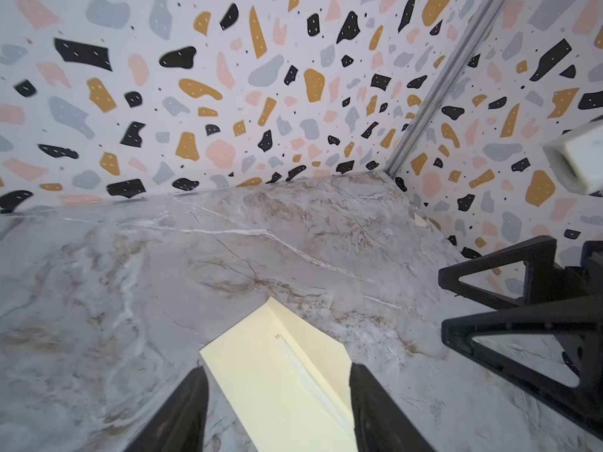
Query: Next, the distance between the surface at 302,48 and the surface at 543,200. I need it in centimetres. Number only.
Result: 52.0
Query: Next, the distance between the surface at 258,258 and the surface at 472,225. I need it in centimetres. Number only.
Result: 51.8
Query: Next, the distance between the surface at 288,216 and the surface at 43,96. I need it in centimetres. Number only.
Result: 38.5
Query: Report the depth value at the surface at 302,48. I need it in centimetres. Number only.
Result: 42.2
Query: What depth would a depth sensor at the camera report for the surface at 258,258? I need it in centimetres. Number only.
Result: 41.7
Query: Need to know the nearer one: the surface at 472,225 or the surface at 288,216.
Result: surface at 288,216
